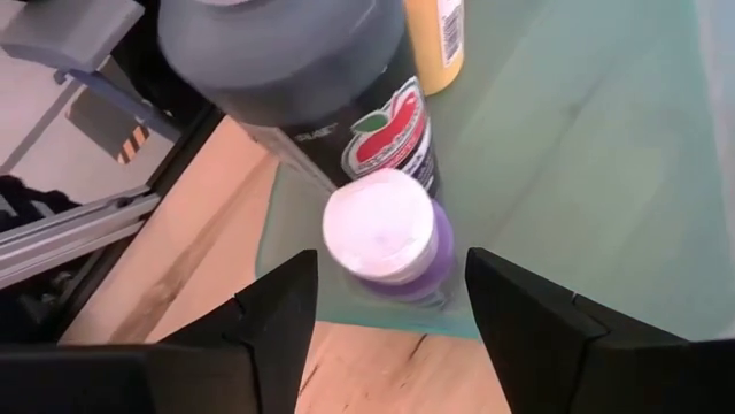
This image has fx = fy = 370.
I need to know if the small purple bottle at pixel column 391, row 239 is closer than 1.5 inches to the camera.
=> No.
Check if pixel column 716, row 90 is closer to camera than pixel column 337, row 24.
=> No.
The black bottle at pixel column 310, row 79 — depth, in inches? Leave out the unit.
=> 2.6
I'm checking: pixel column 513, row 18 further than 10 inches from the camera?
=> No.
